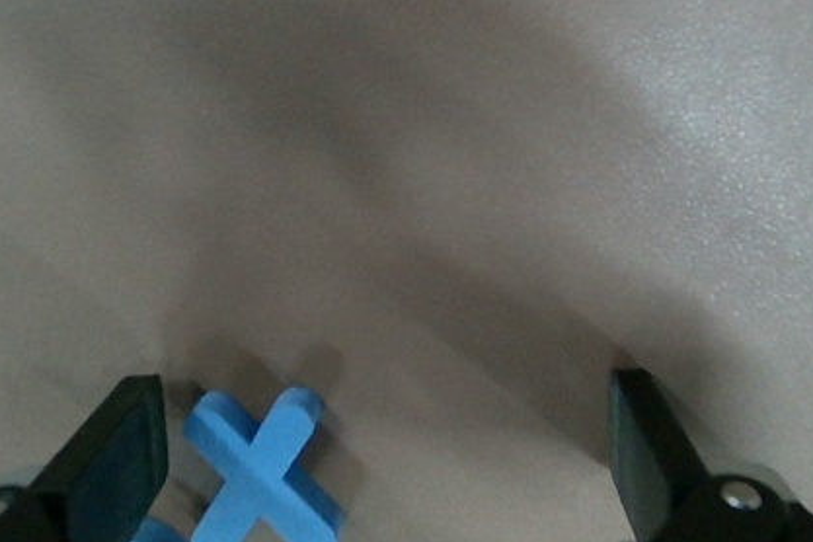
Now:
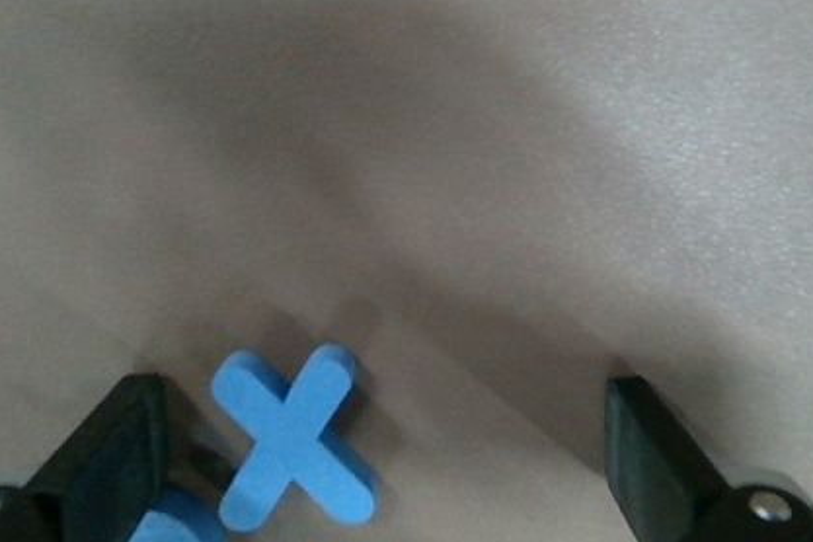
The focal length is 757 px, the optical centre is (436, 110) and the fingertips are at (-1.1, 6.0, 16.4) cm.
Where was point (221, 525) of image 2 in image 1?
out of view
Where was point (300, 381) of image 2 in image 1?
[266, 424]
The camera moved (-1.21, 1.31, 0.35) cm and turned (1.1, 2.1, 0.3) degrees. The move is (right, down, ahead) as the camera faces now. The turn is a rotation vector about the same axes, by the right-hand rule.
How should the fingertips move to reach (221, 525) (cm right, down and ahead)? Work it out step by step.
In image 1: out of view, so can't triangulate
Depth ≈ 14.4 cm
Right of the camera = (x - centre x) · depth / focal length = (221 - 436) · 14.4 / 757 = -4.1 cm
Down from the camera = (y - centre y) · depth / focal length = (525 - 110) · 14.4 / 757 = 7.9 cm
From the fingertips = (right, down, depth) - fingertips = (-4.1, 7.9, 14.4) - (-1.1, 6.0, 16.4) = (-3.0, 1.9, -2.0) cm
Is that point where the fingertips would close? maybe
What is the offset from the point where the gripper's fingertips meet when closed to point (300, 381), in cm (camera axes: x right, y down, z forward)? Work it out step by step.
In image 1: (266, 424)
Lens distortion: small
Without the rotation = (266, 424) rotated by (-1.1, -2.1, -0.3) degrees = (237, 445)
Disparity in y = 445 - 381 = 64 px
Pixels from centre = 445 - 110 = 335 px
Depth = (focal length · move down - pixels from centre · move ahead) / disparity = (757 · 1.31 - 335 · 0.35) / 64 = (991.67 - 117.25) / 64 = 874.42 / 64 = 13.7 cm
Right of the camera = (x - centre x) · depth / focal length = (300 - 436) · 13.7 / 757 = -2.5 cm
Down from the camera = (y - centre y) · depth / focal length = (381 - 110) · 13.7 / 757 = 4.9 cm
From the fingertips = (right, down, depth) - fingertips = (-2.5, 4.9, 13.7) - (-1.1, 6.0, 16.4) = (-1.4, -1.1, -2.7) cm
Is that point where the fingertips would close? maybe
